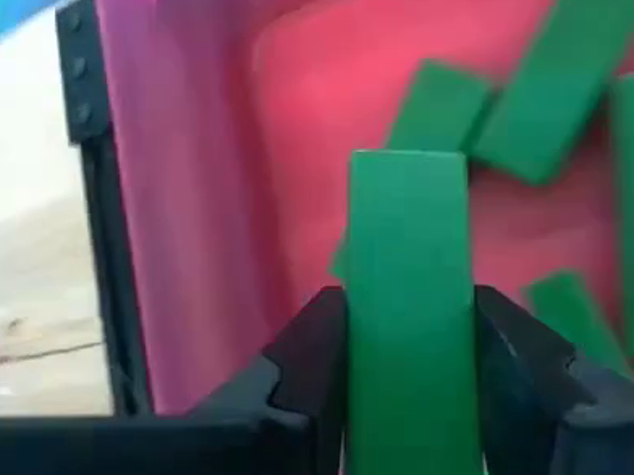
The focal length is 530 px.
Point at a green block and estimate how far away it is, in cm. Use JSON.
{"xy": [534, 123], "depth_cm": 14.9}
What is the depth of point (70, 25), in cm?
22.6
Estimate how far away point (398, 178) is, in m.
0.097
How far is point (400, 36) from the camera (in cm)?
18.5
